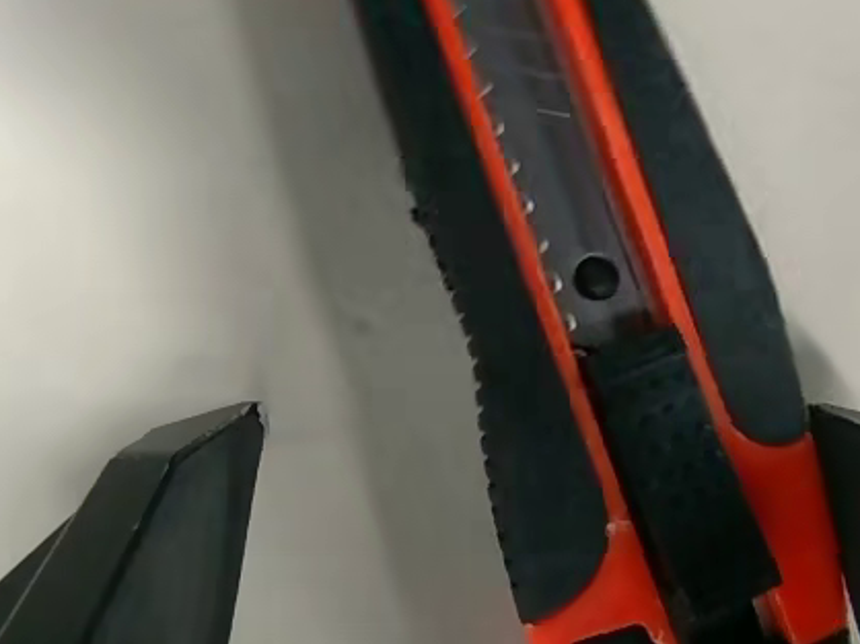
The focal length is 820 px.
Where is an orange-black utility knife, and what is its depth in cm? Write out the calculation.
Position in the image: (661, 507)
Opposite edges: (477, 382), (777, 300)
Size in pixels = sqrt((777 - 477)**2 + (382 - 300)**2) = 311 px
Real size ~ 3.5 cm
Distance = focal length * real size / size in pixels = 820 * 3.5 / 311 = 9.2 cm
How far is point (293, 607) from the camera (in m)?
0.102
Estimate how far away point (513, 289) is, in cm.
9.1
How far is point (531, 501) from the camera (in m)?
0.091
